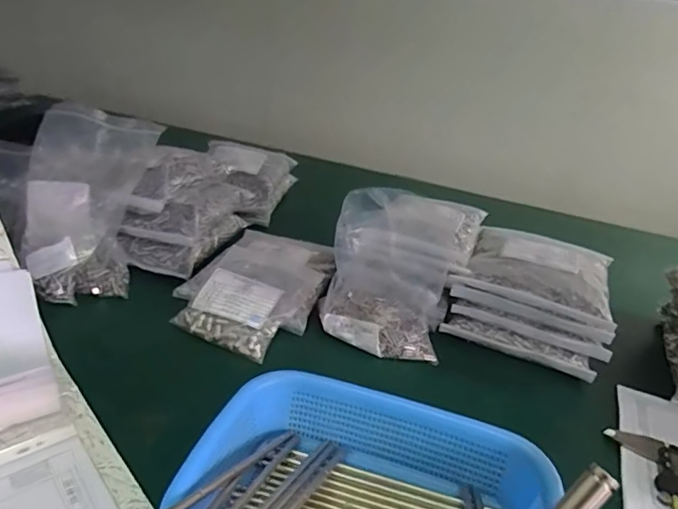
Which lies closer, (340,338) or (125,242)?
(340,338)

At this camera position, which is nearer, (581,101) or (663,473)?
(663,473)

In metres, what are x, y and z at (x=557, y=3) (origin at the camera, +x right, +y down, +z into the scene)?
(0.671, -0.769, 1.590)

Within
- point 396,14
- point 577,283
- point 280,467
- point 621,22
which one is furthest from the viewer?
point 396,14

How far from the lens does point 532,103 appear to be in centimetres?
182.6

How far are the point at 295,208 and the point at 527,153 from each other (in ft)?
3.693

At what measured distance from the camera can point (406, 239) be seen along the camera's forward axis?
66.4 cm

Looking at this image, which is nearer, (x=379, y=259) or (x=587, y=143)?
(x=379, y=259)

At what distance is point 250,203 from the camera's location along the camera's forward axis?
887 mm

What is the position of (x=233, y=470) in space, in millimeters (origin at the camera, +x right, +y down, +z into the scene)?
(-87, 179, 428)

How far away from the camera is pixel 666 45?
1.555 metres

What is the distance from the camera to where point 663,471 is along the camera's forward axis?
1.688ft

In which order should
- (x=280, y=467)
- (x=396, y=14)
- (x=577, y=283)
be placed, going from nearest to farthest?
(x=280, y=467) < (x=577, y=283) < (x=396, y=14)

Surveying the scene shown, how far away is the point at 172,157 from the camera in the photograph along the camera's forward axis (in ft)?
2.513

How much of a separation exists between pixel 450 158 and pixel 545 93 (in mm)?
444

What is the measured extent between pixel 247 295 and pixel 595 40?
151.8 centimetres

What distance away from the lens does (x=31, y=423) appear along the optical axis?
1.628 ft

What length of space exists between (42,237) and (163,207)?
0.157 m

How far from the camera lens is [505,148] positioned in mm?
1941

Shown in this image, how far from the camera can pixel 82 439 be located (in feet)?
1.604

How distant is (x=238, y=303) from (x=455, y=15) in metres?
1.463

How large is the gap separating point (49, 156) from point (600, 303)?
29.56 inches

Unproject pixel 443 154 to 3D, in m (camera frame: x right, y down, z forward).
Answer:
(0.425, -0.407, 2.114)
